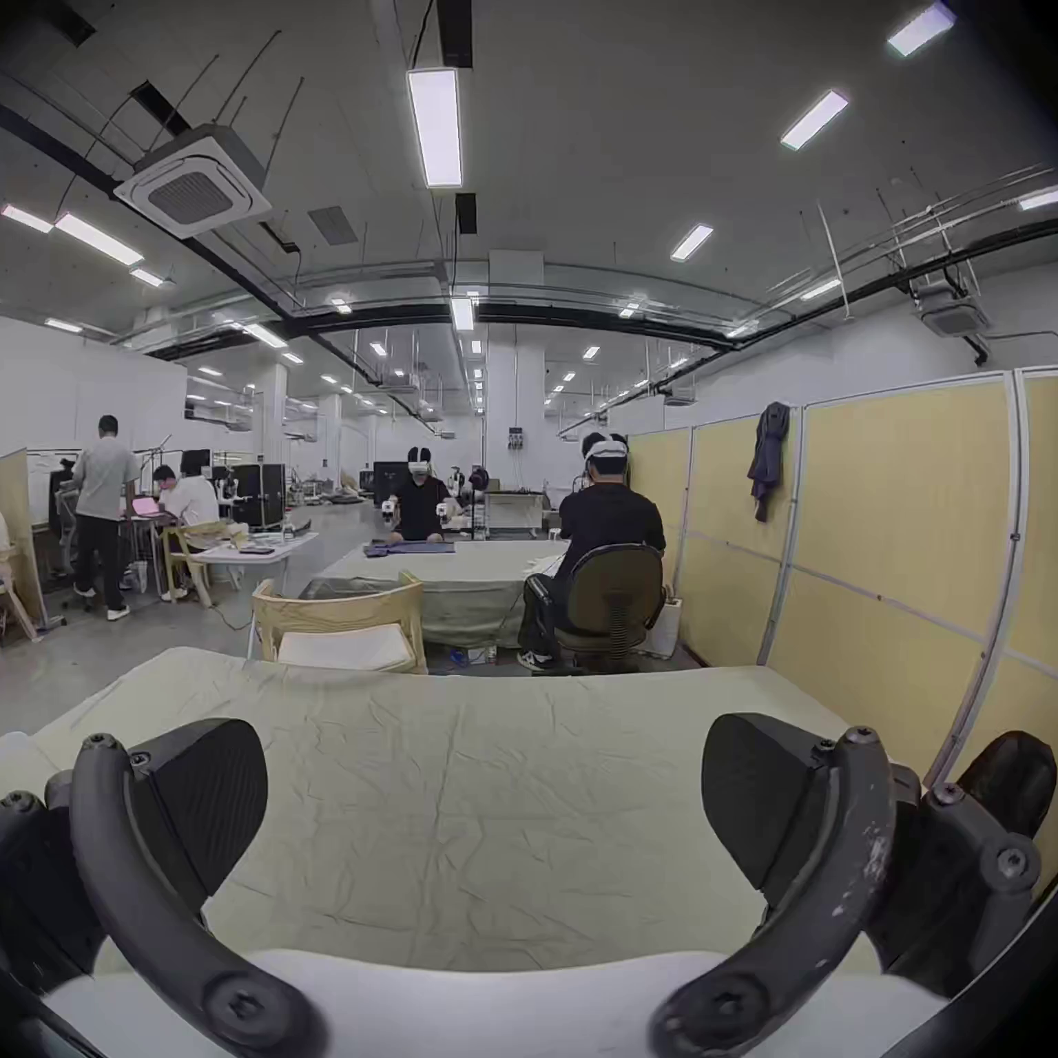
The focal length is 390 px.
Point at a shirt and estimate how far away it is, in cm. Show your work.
Position in the image: (598, 516)
Endpoints: (562, 538), (656, 508)
Apparent span = √((656 - 562)² + (538 - 508)²) = 99 px
True span ≈ 41.3 cm
Distance = focal length × true span / apparent span = 390 × 41.3 / 99 = 162.7 cm
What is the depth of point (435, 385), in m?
7.876
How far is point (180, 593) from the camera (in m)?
2.651
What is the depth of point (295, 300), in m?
5.325
